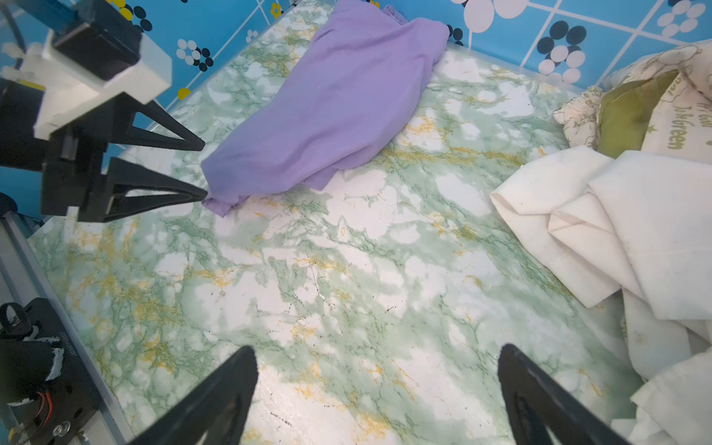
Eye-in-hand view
the plain cream-white cloth at (616, 216) left or right of hand - right
the plain cream-white cloth at (616, 216) approach-axis distance ahead of gripper - 0.163m
